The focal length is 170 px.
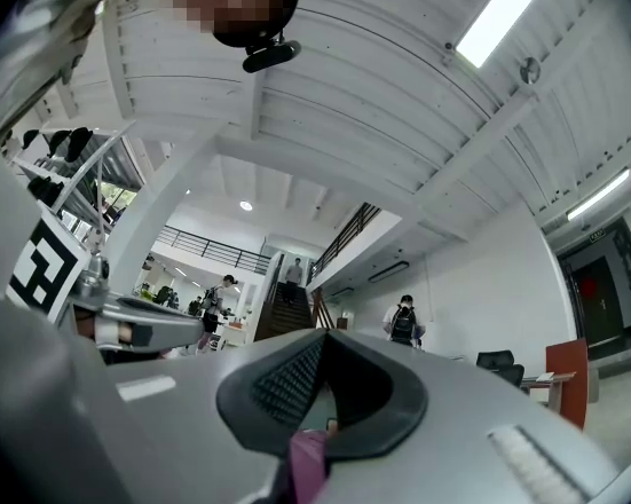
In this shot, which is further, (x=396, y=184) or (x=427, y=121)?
(x=396, y=184)

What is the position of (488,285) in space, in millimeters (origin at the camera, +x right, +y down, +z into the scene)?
(2287, 484, 1632)

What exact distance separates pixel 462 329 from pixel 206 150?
3.76 meters

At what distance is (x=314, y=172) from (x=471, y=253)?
252.9cm

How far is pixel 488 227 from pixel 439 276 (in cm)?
113.6

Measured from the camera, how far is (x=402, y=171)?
1658mm

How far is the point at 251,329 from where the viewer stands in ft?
8.48

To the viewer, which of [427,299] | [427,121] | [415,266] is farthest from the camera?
[415,266]

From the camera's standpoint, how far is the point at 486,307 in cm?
158.6

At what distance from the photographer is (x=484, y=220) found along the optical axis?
6.069 feet

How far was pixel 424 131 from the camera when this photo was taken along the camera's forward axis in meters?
1.20

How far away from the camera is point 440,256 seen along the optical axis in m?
2.58

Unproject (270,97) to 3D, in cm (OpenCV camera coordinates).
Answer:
(-44.0, -139.7, 123.0)

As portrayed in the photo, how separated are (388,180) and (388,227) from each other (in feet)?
2.23

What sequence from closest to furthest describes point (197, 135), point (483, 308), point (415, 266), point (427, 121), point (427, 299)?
point (427, 121)
point (197, 135)
point (483, 308)
point (427, 299)
point (415, 266)

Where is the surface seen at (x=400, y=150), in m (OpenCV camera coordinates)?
(0.847, -1.033, 1.455)

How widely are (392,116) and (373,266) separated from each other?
3036mm

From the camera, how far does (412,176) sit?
168.7 centimetres

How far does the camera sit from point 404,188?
1853 millimetres

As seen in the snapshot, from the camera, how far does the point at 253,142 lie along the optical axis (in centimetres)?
147.7

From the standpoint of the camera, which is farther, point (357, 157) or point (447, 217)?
point (447, 217)

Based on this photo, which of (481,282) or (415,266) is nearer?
(481,282)

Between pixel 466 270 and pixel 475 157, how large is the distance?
169.5cm
